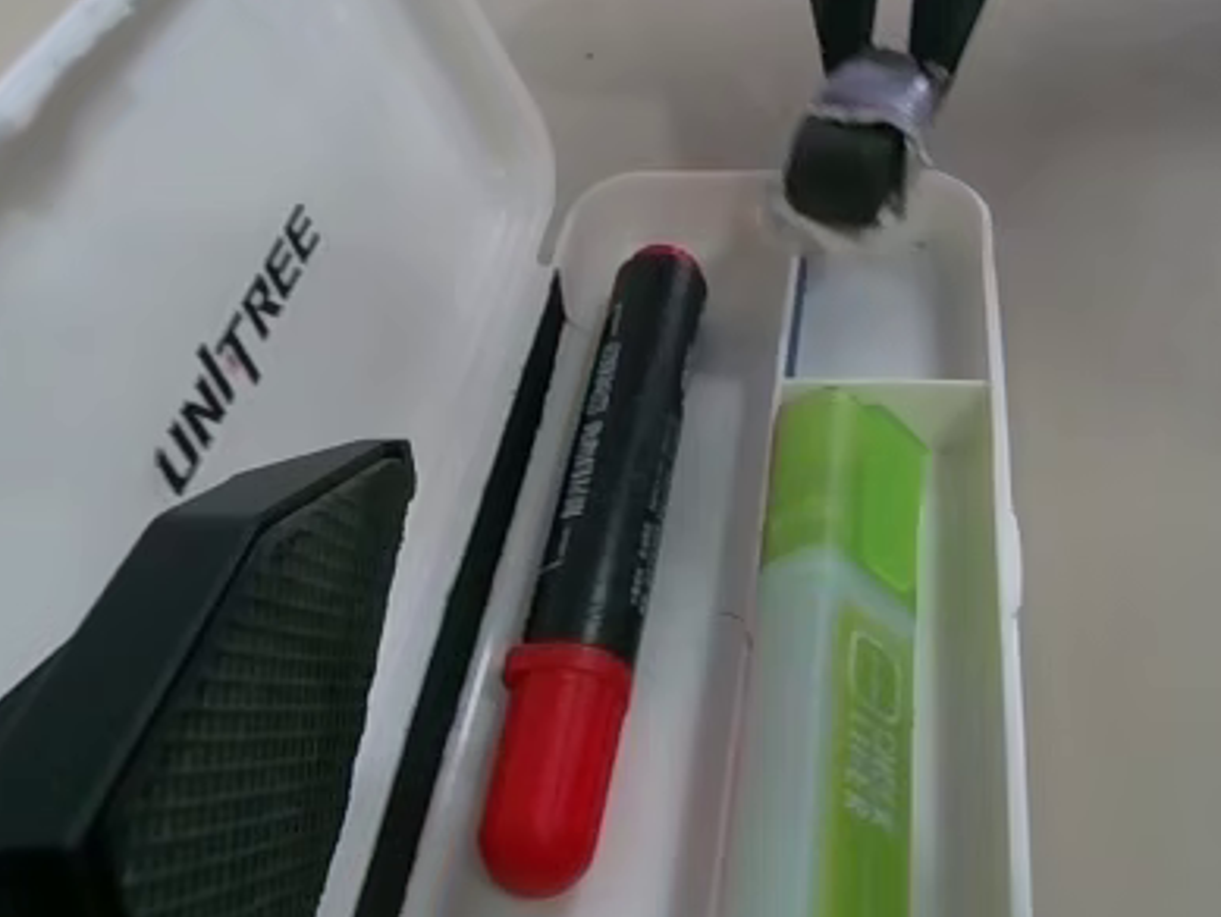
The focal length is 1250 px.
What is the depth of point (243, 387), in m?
0.172
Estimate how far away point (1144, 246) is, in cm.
25.8
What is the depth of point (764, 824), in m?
0.162
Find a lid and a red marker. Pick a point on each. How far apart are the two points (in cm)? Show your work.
Lid: pixel (224, 240), depth ≈ 17.2 cm
Red marker: pixel (572, 657), depth ≈ 18.4 cm
Offset across the image ≈ 7.6 cm
Depth offset = 18.4 − 17.2 = 1.2 cm
Straight-line distance = √(offset across the image² + depth offset²) = √(7.6² + 1.2²) = 7.7 cm
